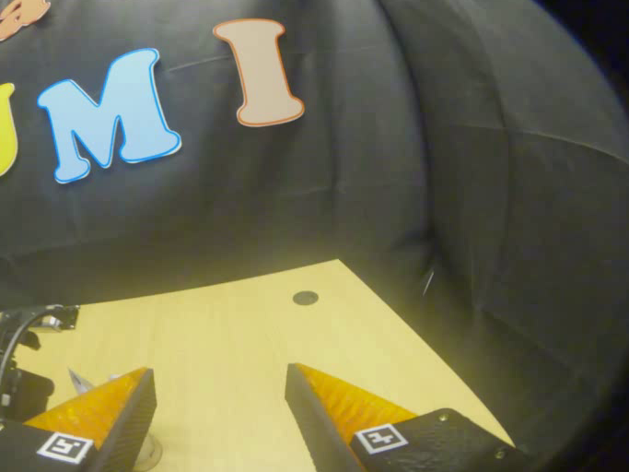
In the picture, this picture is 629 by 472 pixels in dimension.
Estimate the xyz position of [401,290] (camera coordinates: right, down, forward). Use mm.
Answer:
(234, 154, 742)

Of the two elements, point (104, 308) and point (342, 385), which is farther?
point (104, 308)

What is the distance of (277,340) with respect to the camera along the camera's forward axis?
0.475m

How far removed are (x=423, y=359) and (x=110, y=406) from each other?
427mm

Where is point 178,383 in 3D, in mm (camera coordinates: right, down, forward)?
(-190, 259, 365)

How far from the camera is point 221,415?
1.027 feet

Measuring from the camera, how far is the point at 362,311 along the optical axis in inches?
21.25

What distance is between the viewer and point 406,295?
2.457ft

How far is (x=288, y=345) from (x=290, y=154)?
17.42 inches

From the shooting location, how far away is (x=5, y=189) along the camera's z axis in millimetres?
467

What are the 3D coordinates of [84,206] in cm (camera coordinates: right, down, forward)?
(-55.2, -9.2, 55.8)

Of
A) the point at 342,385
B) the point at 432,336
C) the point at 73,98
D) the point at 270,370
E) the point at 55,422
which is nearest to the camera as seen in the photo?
the point at 55,422

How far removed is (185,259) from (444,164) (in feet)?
2.142

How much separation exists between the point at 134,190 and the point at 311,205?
1.360 feet

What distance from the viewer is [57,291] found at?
0.592m

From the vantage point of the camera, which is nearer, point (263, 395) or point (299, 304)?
point (263, 395)

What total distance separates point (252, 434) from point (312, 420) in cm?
27.3

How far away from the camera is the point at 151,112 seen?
1.720 feet

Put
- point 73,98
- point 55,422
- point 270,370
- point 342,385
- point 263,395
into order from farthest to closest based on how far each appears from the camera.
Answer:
point 73,98 → point 270,370 → point 263,395 → point 342,385 → point 55,422

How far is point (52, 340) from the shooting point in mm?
427

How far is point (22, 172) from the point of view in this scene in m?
0.480

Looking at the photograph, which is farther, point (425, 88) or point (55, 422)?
point (425, 88)

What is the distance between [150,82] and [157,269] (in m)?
0.521
